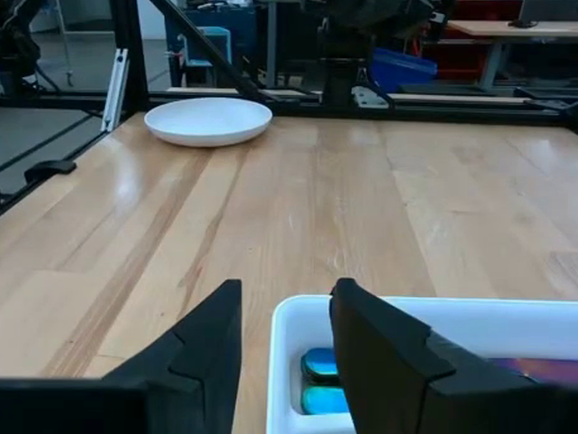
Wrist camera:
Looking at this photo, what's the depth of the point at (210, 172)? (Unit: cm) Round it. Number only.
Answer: 51
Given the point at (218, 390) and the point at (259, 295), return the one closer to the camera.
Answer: point at (218, 390)
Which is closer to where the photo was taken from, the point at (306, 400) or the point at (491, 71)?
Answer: point at (306, 400)
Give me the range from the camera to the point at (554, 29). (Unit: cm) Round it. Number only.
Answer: 297
